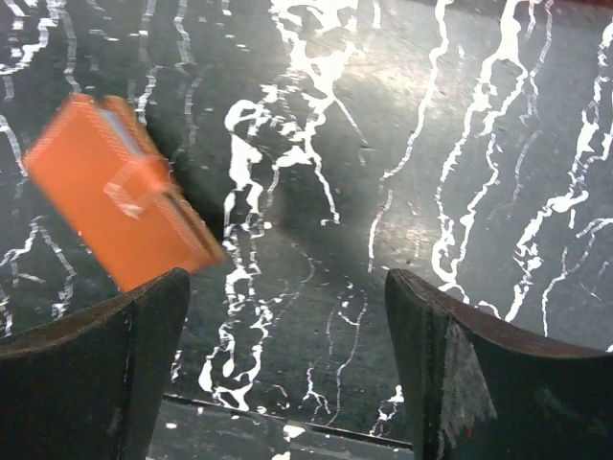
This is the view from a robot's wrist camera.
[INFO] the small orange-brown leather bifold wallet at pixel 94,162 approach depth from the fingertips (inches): 2.9
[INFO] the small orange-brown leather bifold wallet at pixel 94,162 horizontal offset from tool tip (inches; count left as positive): 4.0
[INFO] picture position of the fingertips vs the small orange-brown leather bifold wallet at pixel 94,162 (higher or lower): lower
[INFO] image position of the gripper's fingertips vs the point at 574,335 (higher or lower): higher
